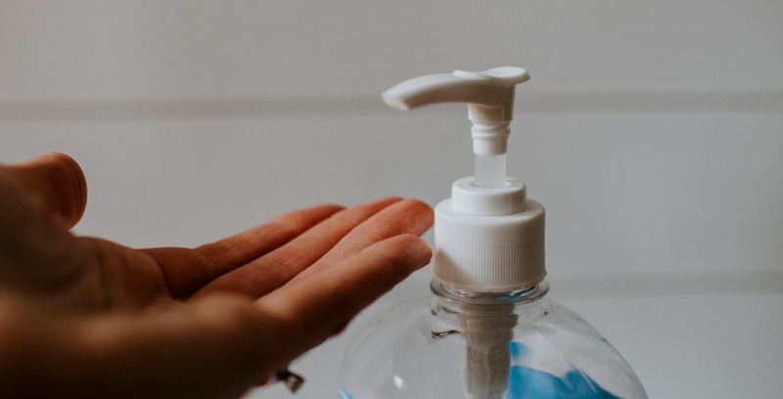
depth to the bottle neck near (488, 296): 0.338 meters
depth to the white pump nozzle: 0.316 meters
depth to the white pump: 0.320 meters
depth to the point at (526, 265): 0.325 meters
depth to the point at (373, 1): 0.449 meters
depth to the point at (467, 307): 0.345 meters
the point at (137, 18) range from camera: 0.450 meters
